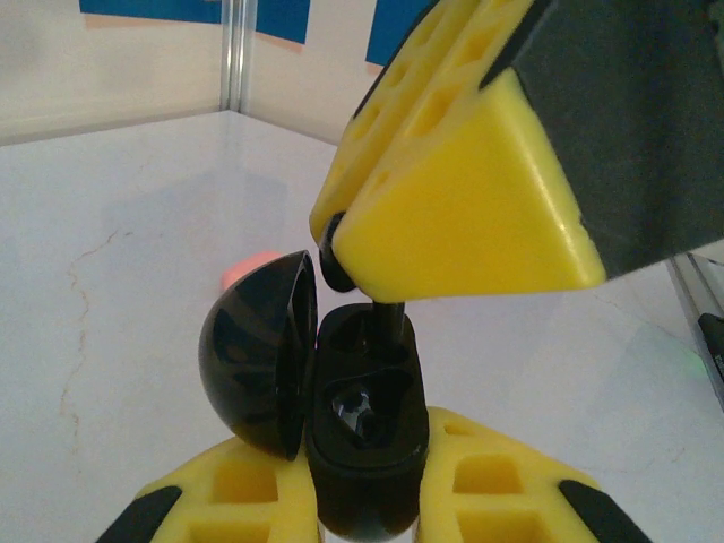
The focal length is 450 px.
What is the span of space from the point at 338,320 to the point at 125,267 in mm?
295

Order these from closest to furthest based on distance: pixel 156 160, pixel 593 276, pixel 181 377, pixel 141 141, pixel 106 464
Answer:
pixel 593 276 → pixel 106 464 → pixel 181 377 → pixel 156 160 → pixel 141 141

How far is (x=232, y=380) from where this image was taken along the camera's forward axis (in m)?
0.06

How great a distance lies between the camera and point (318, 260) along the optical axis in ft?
1.30

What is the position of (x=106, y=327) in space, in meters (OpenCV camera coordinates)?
(-0.160, 0.037, 0.276)

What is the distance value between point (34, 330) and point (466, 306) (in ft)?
1.01

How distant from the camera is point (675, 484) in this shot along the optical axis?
0.858 feet

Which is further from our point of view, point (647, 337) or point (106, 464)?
point (647, 337)

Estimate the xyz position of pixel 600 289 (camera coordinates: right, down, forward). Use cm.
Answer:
(24.8, 2.1, 46.2)

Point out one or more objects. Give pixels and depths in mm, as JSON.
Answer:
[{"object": "lid", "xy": [260, 350], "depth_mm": 65}, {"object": "black case", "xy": [368, 424], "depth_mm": 76}, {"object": "black earbud", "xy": [335, 255], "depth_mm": 78}]

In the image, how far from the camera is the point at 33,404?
0.22 metres

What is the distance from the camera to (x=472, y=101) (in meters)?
0.06

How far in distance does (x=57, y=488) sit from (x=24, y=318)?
12.6cm

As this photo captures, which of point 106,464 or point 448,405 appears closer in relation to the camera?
point 106,464

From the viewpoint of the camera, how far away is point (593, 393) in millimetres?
318

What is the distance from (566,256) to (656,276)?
0.56 m

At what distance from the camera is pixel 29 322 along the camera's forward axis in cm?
26.7

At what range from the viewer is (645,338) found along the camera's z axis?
1.301 ft
